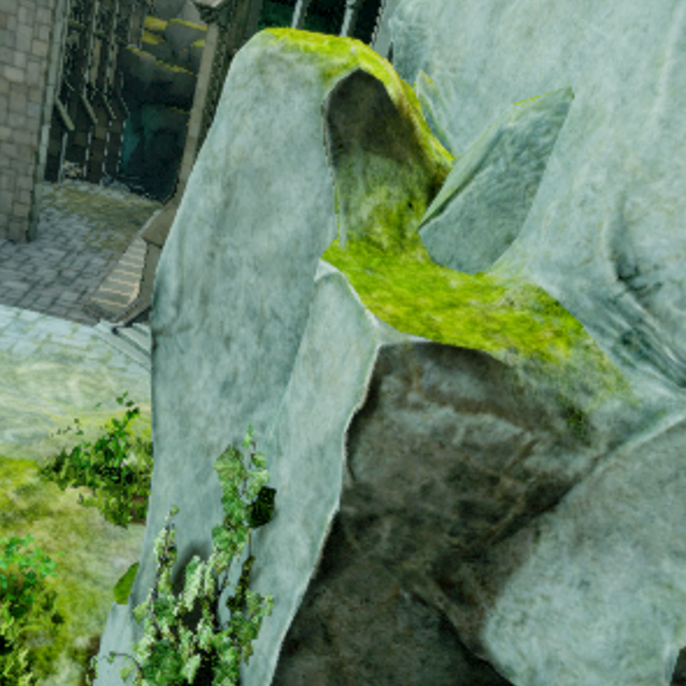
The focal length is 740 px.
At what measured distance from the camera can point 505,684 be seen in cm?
317

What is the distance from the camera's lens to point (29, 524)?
808cm

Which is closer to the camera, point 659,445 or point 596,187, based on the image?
point 659,445

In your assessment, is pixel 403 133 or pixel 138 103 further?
pixel 138 103

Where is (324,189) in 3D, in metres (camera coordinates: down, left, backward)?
(-0.70, 0.10, -3.61)

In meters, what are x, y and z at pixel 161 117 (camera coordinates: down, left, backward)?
(-16.06, 13.35, -55.71)

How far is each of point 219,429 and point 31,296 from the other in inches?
641

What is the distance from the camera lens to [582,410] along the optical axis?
2660 millimetres

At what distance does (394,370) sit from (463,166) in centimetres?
133

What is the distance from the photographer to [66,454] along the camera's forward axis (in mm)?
10188

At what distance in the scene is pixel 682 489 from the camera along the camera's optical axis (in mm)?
2535

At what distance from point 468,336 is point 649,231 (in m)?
0.69

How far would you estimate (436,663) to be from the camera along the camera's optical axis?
3123 mm

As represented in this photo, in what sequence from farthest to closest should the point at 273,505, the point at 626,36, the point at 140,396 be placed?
the point at 140,396, the point at 273,505, the point at 626,36

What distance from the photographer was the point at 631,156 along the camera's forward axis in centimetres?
280

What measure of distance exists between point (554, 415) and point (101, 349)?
1537 centimetres

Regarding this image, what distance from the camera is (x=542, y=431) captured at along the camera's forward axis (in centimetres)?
265

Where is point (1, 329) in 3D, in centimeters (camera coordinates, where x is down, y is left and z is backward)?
(-25, 759, -1622)

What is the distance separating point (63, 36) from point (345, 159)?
33828mm

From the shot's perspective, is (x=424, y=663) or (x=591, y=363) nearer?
(x=591, y=363)

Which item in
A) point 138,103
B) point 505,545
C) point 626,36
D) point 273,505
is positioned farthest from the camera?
point 138,103

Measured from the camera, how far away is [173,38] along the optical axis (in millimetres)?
56942

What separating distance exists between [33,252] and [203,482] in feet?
67.4
